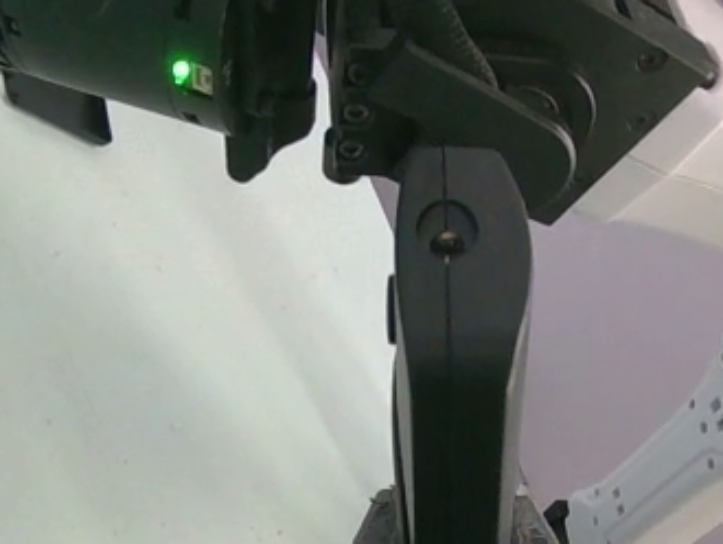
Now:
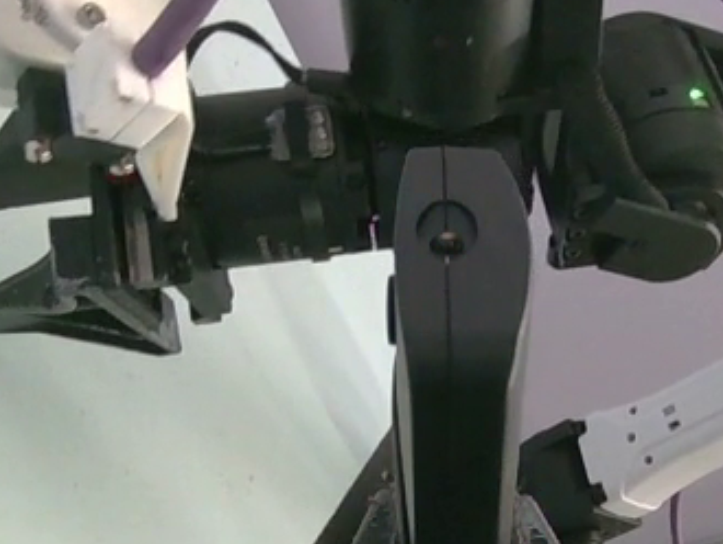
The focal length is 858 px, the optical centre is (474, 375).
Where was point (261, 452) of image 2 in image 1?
[290, 508]
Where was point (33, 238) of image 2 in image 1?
[93, 290]
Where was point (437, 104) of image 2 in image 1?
hidden
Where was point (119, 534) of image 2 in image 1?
out of view
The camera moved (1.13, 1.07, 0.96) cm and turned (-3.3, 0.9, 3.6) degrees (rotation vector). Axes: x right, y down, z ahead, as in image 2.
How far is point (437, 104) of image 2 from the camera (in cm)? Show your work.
Same point in image 1: hidden, so can't triangulate
Depth: about 24.0 cm
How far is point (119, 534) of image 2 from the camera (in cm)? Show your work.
Same point in image 1: out of view, so can't triangulate
Depth: about 35.7 cm
